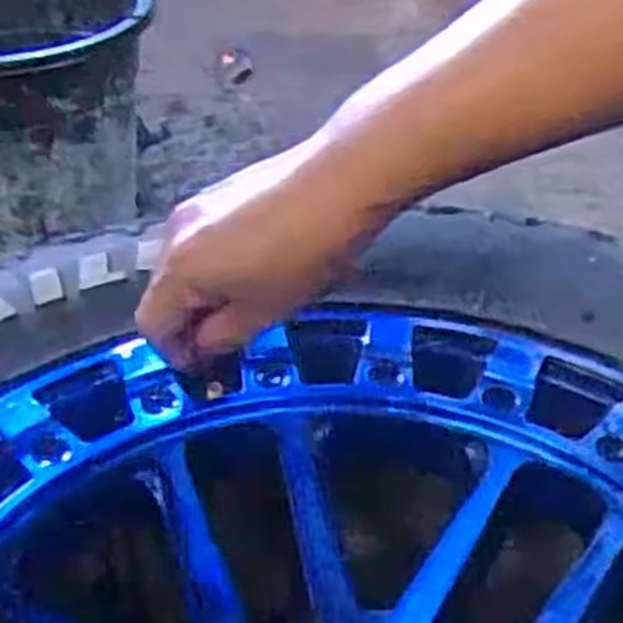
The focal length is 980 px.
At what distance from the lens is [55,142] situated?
92.4 cm

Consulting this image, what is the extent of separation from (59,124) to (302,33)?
831 mm

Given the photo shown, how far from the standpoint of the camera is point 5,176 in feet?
2.989

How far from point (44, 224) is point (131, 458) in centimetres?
52.8

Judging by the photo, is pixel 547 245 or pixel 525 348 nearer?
pixel 525 348

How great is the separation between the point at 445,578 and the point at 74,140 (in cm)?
62.1

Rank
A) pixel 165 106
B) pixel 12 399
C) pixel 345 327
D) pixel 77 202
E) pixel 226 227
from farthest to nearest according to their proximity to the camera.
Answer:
pixel 165 106 > pixel 77 202 > pixel 345 327 > pixel 12 399 > pixel 226 227

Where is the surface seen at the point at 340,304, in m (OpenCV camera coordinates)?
(0.016, -0.004, 0.547)

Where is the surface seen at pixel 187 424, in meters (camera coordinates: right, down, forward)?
(-0.062, 0.056, 0.487)

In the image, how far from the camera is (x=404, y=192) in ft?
1.365

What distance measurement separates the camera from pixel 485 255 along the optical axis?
22.71 inches

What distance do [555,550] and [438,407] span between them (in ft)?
0.335

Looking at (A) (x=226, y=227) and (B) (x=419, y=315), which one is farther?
(B) (x=419, y=315)

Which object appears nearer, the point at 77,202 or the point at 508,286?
the point at 508,286

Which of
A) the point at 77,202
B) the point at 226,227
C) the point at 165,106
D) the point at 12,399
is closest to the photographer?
the point at 226,227

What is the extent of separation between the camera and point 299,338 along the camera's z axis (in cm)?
52.5

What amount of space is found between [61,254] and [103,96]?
409mm

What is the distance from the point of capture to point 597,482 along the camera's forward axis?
1.510ft

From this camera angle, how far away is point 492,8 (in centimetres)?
40.2

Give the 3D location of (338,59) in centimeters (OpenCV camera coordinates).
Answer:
(4.2, -39.9, 153.5)

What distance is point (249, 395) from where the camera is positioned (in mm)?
501

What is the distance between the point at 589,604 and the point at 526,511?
9.4 centimetres

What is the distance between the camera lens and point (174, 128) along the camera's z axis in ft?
4.081
